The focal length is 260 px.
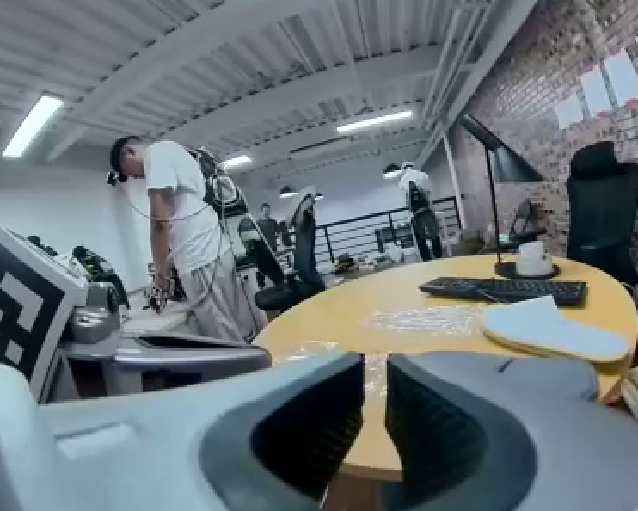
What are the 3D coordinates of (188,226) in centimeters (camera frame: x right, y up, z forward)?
(-64.2, 13.1, 124.6)

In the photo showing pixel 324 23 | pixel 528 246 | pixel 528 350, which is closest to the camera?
pixel 528 350

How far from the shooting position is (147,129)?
3.625m

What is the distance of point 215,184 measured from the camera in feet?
4.407

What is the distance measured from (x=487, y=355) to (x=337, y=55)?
3552 mm

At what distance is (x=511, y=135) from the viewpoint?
2169 mm

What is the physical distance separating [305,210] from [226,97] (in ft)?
8.049

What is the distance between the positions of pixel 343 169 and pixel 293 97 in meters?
2.226

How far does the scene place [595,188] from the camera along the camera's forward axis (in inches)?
33.42

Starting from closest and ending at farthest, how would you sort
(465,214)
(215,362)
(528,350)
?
(215,362)
(528,350)
(465,214)

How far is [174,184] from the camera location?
1188 mm

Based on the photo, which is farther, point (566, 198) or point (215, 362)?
point (566, 198)

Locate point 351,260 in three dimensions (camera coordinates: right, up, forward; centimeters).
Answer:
(63.6, -10.7, 510.2)

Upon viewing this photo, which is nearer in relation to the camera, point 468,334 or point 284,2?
point 468,334

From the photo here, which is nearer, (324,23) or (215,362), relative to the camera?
(215,362)

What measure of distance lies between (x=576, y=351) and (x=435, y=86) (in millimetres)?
3992

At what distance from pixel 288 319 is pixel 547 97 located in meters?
2.500

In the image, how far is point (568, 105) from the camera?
1.158 m

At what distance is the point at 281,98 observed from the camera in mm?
3232

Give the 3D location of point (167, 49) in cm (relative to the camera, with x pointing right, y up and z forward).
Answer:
(-148.3, 179.4, 185.9)

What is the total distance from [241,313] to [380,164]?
4.516 meters

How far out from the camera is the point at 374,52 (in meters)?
2.679

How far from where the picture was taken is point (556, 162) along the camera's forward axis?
1533 millimetres
